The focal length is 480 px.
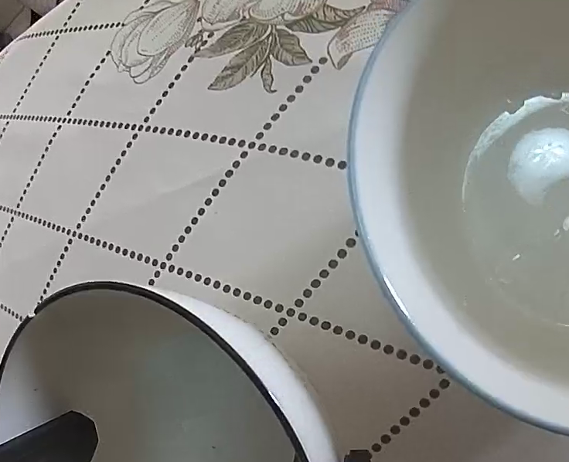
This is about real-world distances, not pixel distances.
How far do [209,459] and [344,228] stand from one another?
0.094 meters

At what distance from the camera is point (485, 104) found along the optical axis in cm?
15.0

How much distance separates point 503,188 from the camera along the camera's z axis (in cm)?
14.6

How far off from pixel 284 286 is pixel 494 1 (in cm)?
11.9

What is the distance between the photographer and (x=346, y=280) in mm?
165

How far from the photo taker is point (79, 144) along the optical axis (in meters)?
0.233

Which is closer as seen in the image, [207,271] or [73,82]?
[207,271]

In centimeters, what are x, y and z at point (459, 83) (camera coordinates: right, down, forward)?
(4.3, -3.9, 11.2)

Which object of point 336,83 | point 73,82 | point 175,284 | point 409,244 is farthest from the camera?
point 73,82

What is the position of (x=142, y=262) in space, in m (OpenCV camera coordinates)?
(-0.063, 0.012, 0.205)

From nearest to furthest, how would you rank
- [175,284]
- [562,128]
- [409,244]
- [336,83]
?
[409,244], [562,128], [336,83], [175,284]

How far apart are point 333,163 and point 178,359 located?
0.285 feet

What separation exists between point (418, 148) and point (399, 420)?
0.095 metres

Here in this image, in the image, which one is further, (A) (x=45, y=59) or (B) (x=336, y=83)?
(A) (x=45, y=59)

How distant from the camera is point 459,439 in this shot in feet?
0.462

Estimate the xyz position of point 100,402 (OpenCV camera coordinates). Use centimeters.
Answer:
(-6.4, 5.5, 14.7)

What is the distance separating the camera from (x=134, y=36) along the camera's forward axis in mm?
226

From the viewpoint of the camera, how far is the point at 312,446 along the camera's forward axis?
0.309 ft

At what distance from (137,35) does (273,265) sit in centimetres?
14.5

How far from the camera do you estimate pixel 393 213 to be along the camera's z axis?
0.331ft

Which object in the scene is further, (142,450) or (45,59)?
(45,59)

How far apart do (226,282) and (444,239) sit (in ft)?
0.277

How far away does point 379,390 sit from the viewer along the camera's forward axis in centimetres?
15.5
